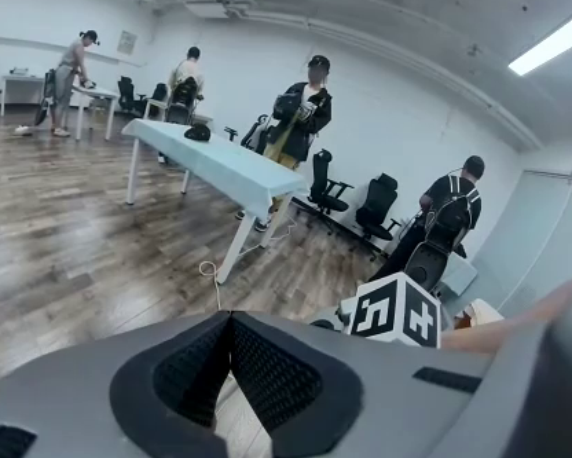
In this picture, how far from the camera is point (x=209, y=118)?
Somewhere near 363.0 cm.
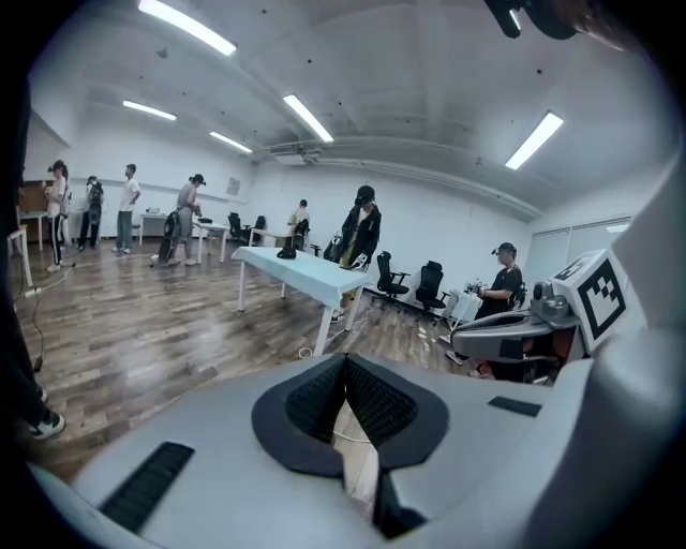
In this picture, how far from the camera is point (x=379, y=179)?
Somewhere near 345.1 cm.
